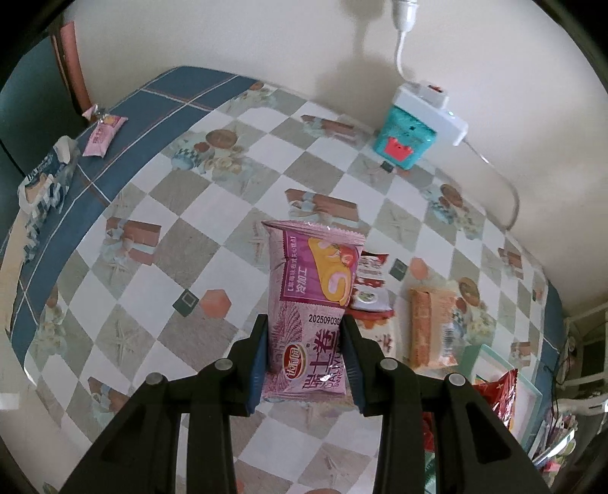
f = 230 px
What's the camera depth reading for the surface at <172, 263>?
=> 8.7 inches
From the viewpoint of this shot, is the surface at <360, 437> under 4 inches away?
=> No
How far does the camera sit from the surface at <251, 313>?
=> 8.7 inches
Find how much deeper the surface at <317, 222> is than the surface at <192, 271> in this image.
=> 1.8 inches
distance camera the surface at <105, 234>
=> 8.4 inches
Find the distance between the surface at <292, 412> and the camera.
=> 7.5 inches
